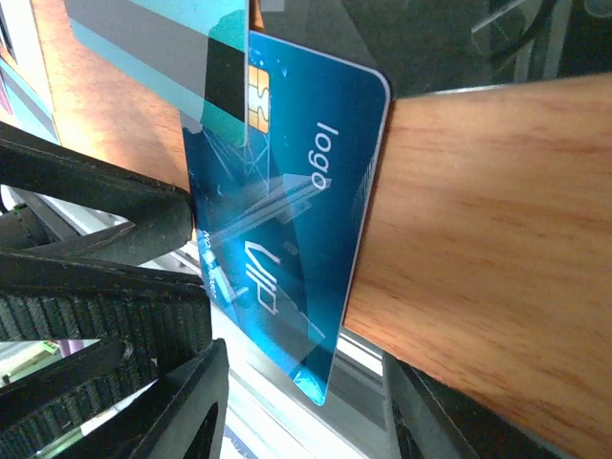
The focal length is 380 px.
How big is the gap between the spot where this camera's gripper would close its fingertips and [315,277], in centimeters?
2.9

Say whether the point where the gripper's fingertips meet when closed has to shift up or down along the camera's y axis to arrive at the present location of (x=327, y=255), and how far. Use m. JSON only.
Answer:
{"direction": "up", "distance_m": 0.028}

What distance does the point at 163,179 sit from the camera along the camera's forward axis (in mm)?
113

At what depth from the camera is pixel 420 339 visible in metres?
0.064

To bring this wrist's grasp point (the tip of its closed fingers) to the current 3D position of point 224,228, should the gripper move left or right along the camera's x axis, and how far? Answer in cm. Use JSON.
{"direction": "left", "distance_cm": 2.1}

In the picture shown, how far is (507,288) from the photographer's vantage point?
0.048 metres

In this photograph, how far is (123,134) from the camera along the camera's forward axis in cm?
12.1

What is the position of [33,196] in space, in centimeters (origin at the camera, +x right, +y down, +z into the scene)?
(-21.9, -2.5, 30.3)

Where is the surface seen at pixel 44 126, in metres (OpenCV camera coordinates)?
(-0.135, -0.052, 0.194)

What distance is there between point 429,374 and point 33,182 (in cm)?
9.6

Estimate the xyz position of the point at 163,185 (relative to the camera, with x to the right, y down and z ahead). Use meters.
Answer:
(-0.038, -0.011, 0.102)

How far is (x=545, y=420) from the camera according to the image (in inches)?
2.05

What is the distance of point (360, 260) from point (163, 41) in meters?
0.063

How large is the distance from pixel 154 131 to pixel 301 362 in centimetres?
7.5

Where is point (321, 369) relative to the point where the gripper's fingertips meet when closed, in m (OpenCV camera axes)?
(0.004, 0.001, -0.004)

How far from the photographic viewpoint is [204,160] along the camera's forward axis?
90 millimetres

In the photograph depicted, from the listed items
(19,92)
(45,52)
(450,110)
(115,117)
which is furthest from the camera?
(19,92)

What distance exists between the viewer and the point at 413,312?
0.062 metres

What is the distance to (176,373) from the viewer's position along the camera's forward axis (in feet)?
0.242

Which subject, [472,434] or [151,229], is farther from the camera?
[151,229]

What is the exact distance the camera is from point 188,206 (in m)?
0.105

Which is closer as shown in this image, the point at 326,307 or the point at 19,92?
the point at 326,307

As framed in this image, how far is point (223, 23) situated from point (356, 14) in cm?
2.9

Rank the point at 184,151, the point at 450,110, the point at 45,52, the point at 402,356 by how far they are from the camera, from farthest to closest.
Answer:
1. the point at 45,52
2. the point at 184,151
3. the point at 402,356
4. the point at 450,110

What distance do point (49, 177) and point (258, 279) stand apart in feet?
0.183

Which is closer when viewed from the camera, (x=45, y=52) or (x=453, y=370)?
(x=453, y=370)
